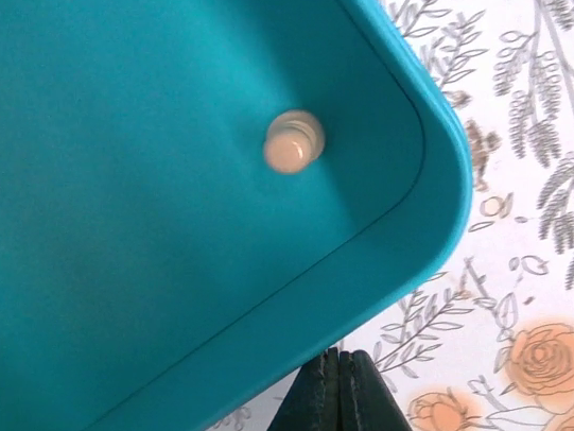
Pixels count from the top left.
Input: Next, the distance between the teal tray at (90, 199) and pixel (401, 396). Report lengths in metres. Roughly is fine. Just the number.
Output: 0.12
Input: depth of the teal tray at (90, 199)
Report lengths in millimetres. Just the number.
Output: 144
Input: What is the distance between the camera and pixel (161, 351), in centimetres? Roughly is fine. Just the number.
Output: 15
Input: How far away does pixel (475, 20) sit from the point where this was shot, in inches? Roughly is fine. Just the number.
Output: 5
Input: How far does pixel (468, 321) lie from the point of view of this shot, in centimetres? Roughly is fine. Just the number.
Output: 14
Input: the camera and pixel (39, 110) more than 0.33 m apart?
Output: no
